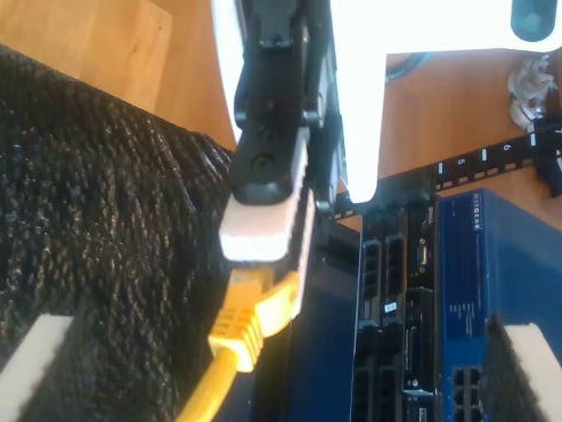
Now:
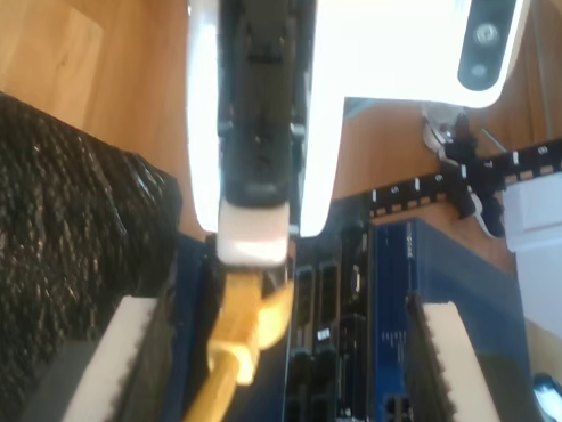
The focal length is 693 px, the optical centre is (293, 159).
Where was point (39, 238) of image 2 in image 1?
[112, 216]
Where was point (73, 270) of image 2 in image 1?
[145, 246]
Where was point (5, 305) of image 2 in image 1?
[81, 278]
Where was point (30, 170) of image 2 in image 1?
[102, 151]
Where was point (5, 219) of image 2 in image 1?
[79, 198]
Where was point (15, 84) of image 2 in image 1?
[89, 72]
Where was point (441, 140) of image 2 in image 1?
[531, 117]
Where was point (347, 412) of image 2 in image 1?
[414, 383]
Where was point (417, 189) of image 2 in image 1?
[485, 160]
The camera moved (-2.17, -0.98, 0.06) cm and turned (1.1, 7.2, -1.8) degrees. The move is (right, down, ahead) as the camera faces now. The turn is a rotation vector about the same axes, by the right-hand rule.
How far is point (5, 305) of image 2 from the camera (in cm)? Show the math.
In image 1: (81, 278)
Lens distortion: small
Without the rotation = (81, 278) rotated by (-1.1, -7.2, 1.8) degrees = (-24, 289)
Parallax in x = -24 - 5 = -29 px
Pixels from centre = -24 - 293 = -317 px
Depth = (focal length * move right - pixels from centre * move ahead) / parallax = (693 * (-2.17) - (-317) * 0.06) / (-29) = (-1503.81 - (-19.02)) / (-29) = -1484.79 / (-29) = 51.2 cm
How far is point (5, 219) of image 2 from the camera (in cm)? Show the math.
In image 1: (79, 198)
Lens distortion: small
Without the rotation = (79, 198) rotated by (-1.1, -7.2, 1.8) degrees = (-23, 205)
Parallax in x = -23 - 5 = -28 px
Pixels from centre = -23 - 293 = -316 px
Depth = (focal length * move right - pixels from centre * move ahead) / parallax = (693 * (-2.17) - (-316) * 0.06) / (-28) = (-1503.81 - (-18.96)) / (-28) = -1484.85 / (-28) = 53.0 cm
